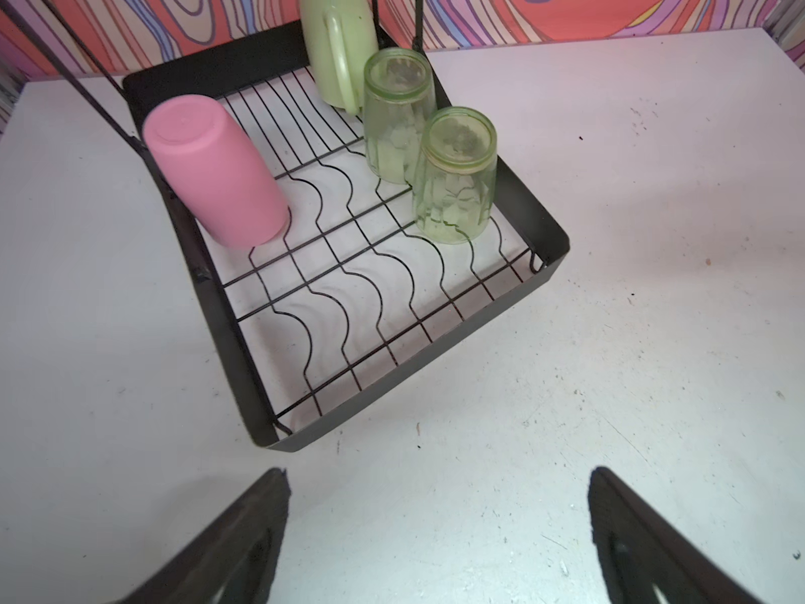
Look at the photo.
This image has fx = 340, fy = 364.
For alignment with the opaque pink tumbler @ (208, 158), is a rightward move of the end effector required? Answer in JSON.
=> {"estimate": false}
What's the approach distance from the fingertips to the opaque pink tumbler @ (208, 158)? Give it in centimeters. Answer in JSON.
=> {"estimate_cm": 20.7}
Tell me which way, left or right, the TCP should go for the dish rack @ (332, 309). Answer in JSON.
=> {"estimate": "left"}
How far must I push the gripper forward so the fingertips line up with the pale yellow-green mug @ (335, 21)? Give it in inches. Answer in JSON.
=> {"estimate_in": 13.8}
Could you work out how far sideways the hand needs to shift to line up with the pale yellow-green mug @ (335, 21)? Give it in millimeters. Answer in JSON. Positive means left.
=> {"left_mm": 95}
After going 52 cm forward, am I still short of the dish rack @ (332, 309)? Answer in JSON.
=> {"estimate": false}
